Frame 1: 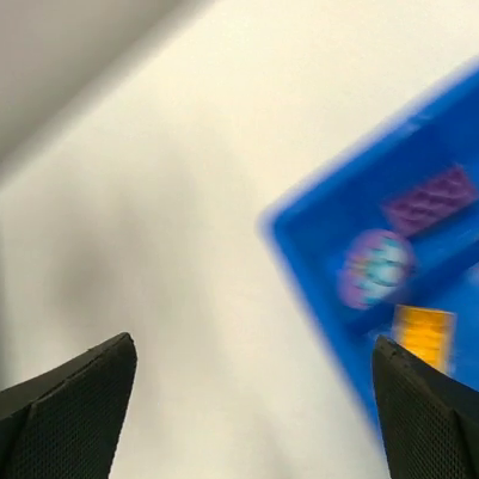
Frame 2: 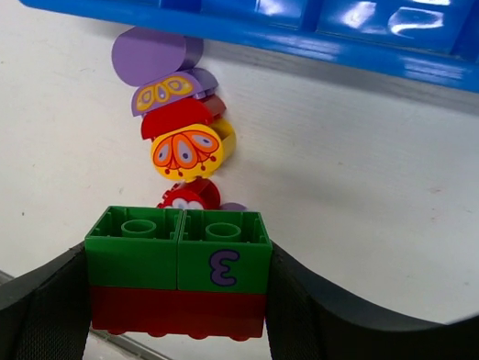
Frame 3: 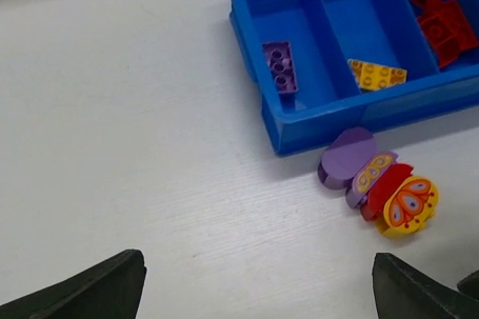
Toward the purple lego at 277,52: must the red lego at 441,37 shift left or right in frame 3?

Left

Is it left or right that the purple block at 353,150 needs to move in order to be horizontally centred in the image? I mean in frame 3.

Left

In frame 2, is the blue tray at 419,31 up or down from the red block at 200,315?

Up

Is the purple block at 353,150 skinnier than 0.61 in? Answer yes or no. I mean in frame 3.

No

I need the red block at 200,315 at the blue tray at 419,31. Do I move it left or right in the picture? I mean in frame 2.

Right

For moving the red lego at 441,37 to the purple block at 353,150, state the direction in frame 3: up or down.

Down

